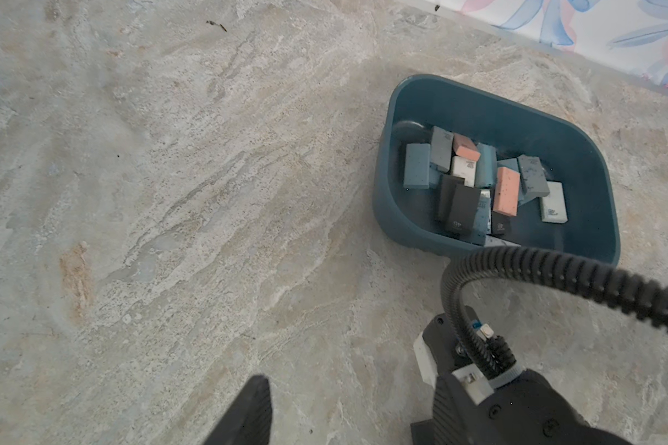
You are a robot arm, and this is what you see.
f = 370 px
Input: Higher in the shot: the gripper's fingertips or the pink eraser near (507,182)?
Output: The pink eraser near (507,182).
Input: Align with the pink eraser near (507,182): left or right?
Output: Right.
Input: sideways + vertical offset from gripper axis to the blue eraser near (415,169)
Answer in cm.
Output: 6 cm right / 7 cm down.
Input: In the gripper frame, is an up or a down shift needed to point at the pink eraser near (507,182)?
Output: Down.
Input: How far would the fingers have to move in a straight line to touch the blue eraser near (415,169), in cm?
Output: Approximately 29 cm.
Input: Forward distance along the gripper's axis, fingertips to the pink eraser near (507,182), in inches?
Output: Approximately 11 in.
